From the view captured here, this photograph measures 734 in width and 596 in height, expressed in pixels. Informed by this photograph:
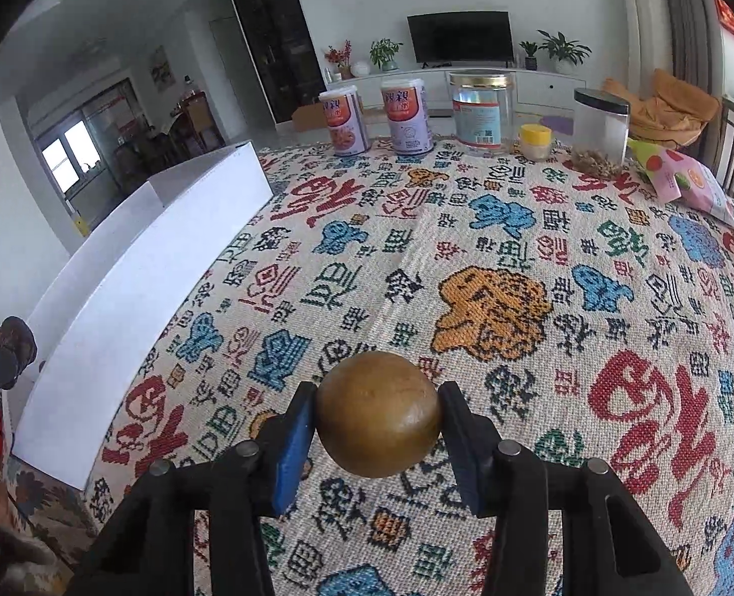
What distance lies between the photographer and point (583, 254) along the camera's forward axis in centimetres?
23.3

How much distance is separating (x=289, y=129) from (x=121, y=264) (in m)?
3.335

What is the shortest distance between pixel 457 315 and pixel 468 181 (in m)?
0.217

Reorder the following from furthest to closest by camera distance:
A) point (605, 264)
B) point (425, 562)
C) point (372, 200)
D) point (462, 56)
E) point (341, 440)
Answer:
point (462, 56)
point (372, 200)
point (605, 264)
point (425, 562)
point (341, 440)

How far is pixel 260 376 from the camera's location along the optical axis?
22.7cm

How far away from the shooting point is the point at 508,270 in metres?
0.241

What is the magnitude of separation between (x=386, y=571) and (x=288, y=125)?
364.5cm

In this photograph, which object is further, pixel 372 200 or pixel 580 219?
pixel 372 200

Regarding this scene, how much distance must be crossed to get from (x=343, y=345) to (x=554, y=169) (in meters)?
0.368

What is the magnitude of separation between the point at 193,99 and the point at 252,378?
4574mm

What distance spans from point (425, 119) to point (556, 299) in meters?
0.339

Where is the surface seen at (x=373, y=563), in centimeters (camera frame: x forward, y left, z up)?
(12.1, -0.2, -14.3)

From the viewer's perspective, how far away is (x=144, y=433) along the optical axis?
0.686ft

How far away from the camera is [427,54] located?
2.082 metres

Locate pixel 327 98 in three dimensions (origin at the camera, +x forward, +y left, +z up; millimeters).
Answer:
(423, 66, 323)

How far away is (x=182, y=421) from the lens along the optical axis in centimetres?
21.2

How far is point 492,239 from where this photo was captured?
27.2cm

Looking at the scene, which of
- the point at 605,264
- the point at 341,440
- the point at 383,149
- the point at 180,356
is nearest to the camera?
the point at 341,440

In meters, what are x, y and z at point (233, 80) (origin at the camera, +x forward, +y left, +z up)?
(3.336, 1.942, 3.151)

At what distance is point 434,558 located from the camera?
0.117 metres

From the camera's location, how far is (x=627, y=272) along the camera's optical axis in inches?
8.06

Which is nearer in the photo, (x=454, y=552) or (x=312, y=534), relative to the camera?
(x=454, y=552)

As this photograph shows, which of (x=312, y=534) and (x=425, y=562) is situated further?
(x=312, y=534)
